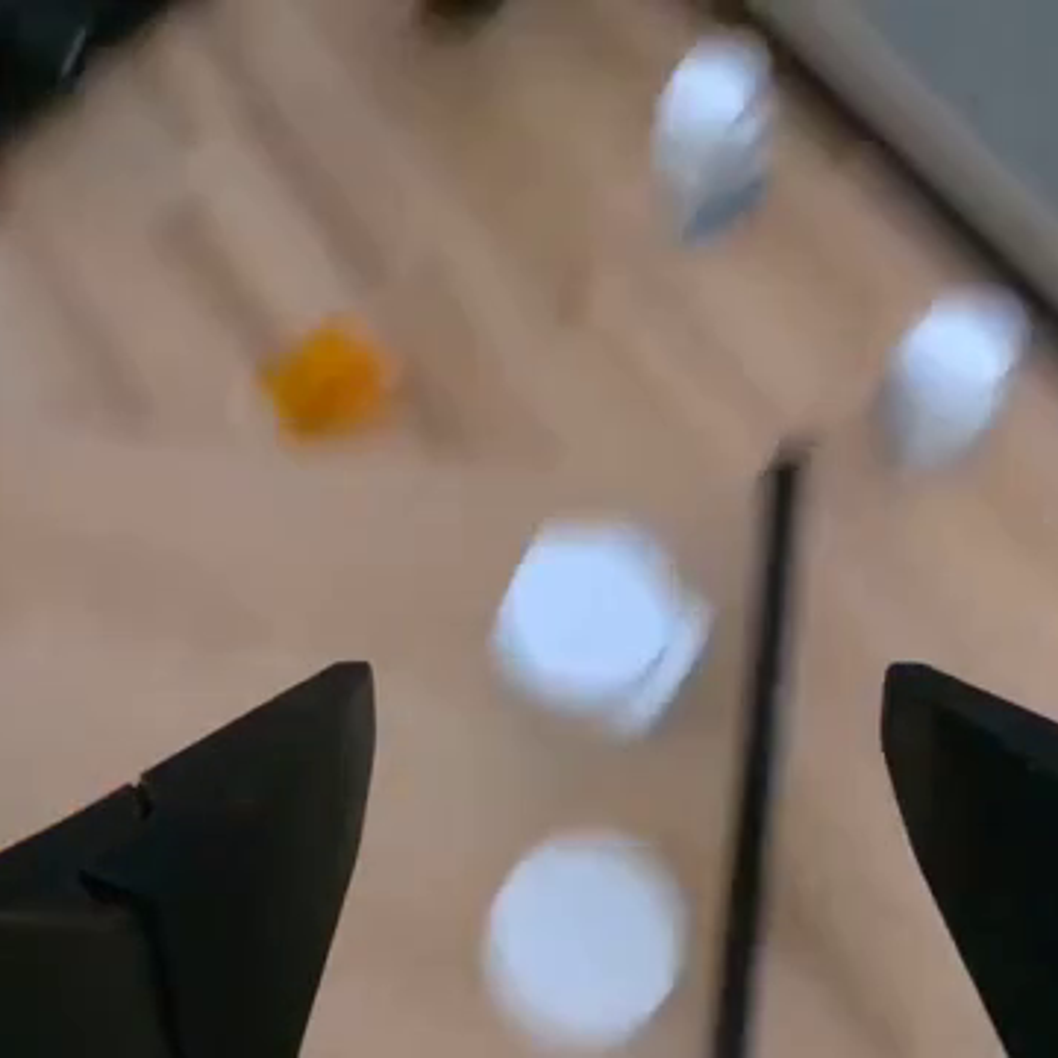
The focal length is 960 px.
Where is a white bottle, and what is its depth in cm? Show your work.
Location: (715, 101)
Edge pixels: (653, 138), (768, 138)
Apparent span = 768 - 653 = 115 px
Real span ~ 5.3 cm
Depth = focal length * real span / apparent span = 960 * 5.3 / 115 = 44.2 cm
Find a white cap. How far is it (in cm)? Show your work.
Location: (586, 944)
Edge pixels: (486, 940), (683, 940)
Apparent span = 683 - 486 = 197 px
Real span ~ 4.6 cm
Depth = focal length * real span / apparent span = 960 * 4.6 / 197 = 22.4 cm
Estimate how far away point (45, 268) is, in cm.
55.9
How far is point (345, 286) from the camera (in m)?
0.523
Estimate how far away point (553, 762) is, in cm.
29.7
